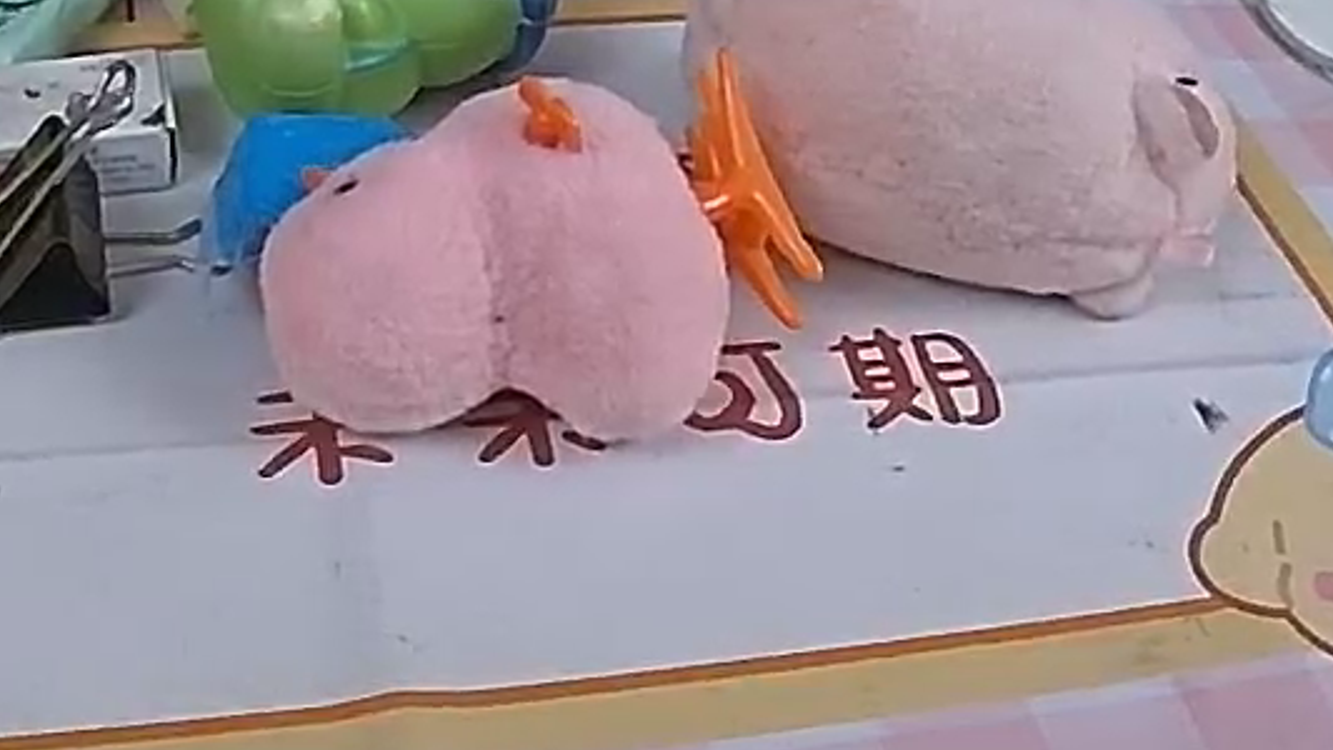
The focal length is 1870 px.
[request] After turning the picture upside down, would the green frog toy end up nearer the top edge than the small pink plush seen at 496,291?
[reply] no
[request] If you widened the canvas to add room next to the black binder clip on the side away from the small pink plush seen at 496,291, which edge would you extend, right or left?
[reply] left
[request] If you cut the photo vertically between the black binder clip and the small pink plush seen at 496,291, would the small pink plush seen at 496,291 be on the left-hand piece?
[reply] no
